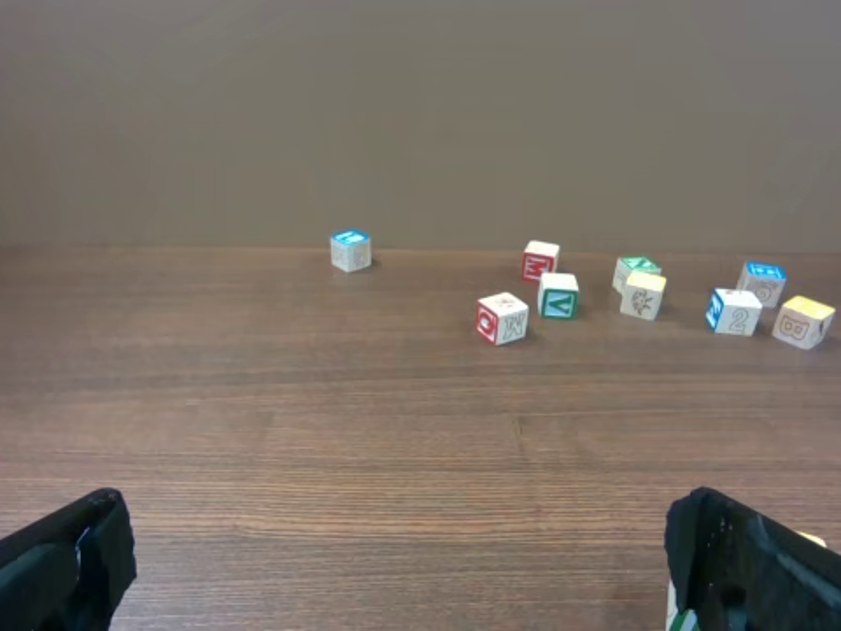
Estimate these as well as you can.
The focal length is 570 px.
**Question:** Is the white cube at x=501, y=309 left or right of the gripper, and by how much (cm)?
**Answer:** right 7.0 centimetres

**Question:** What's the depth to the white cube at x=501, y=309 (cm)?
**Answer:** 45.0 centimetres

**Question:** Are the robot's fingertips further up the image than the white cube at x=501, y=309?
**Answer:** no

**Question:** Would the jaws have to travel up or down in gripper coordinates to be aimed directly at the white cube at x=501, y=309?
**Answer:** down

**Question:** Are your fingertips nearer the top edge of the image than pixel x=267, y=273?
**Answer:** no

